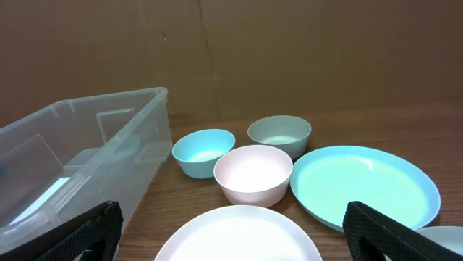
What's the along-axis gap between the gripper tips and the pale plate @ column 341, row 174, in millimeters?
About 242 mm.

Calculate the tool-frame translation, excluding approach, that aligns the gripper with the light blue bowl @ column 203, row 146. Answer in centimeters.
You'd move 5.7 cm left and 16.8 cm down.

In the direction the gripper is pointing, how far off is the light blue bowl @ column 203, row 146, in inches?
Approximately 14.5 in.

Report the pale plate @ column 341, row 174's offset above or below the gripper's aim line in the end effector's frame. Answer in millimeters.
Go 150 mm down.

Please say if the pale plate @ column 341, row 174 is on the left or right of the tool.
Right!

